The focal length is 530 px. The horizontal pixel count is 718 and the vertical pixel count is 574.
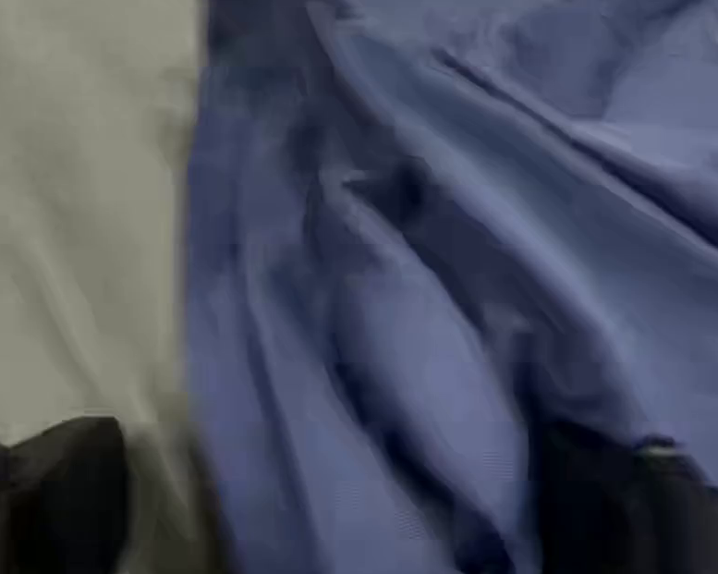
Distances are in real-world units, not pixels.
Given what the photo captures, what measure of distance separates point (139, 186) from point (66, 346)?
0.151 feet

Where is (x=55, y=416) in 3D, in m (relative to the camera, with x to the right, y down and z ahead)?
(-0.064, 0.031, 0.100)

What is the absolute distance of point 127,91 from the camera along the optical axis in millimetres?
141

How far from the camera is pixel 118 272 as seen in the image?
116 millimetres

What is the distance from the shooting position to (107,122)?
13.6 centimetres

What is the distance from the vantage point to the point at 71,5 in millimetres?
164

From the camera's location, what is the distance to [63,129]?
13.5 centimetres

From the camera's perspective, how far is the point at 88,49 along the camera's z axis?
151 millimetres

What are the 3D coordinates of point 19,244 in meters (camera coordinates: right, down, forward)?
(-0.087, -0.008, 0.117)

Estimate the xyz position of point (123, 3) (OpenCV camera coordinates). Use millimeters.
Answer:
(-88, -104, 163)

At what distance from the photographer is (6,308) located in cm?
11.0

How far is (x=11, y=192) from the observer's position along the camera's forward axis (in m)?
0.124

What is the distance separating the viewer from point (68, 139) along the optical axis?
13.3 centimetres
